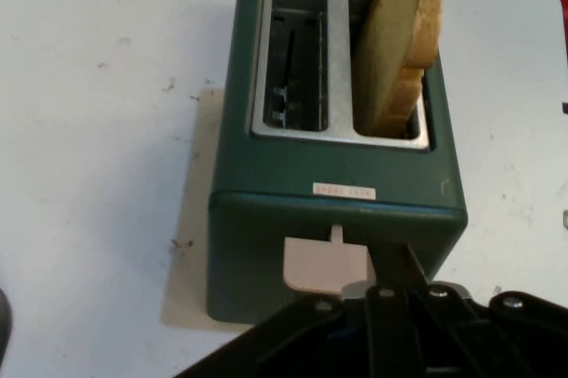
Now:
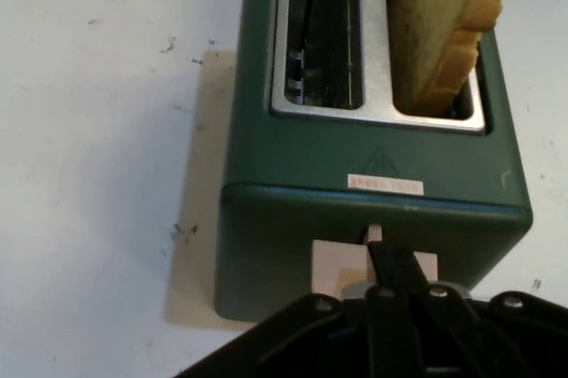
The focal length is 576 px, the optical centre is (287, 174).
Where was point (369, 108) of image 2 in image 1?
[333, 131]
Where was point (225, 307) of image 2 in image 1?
[217, 310]
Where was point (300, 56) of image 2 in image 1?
[283, 92]
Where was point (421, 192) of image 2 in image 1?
[373, 197]
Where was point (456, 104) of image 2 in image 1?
[408, 128]
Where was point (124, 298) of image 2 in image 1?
[127, 304]
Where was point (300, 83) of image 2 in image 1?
[282, 114]
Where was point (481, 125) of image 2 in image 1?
[426, 144]
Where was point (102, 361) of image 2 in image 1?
[107, 359]
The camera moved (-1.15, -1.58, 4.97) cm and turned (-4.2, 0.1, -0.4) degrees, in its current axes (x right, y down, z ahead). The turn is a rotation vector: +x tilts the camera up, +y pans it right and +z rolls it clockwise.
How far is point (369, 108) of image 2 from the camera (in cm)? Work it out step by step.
Match in image 1: (333, 131)
Lens distortion: small
With the camera's turn undone = (333, 131) rotated by (4.2, -0.1, 0.4) degrees = (333, 89)
Parallax in x = 333 - 369 = -36 px
Pixels from centre = 333 - 287 = 46 px
Depth = (focal length * move right - pixels from centre * move ahead) / parallax = (576 * (-1.15) - 46 * 4.97) / (-36) = (-662.4 - 228.62) / (-36) = -891.02 / (-36) = 24.8 cm
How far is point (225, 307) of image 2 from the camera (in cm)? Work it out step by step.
Match in image 1: (217, 310)
Lens distortion: small
With the camera's turn undone = (217, 310) rotated by (4.2, -0.1, 0.4) degrees = (216, 266)
Parallax in y = 266 - 307 = -41 px
Pixels from centre = 266 - 174 = 92 px
Depth = (focal length * move down - pixels from centre * move ahead) / parallax = (576 * (-1.58) - 92 * 4.97) / (-41) = (-910.08 - 457.24) / (-41) = -1367.32 / (-41) = 33.3 cm
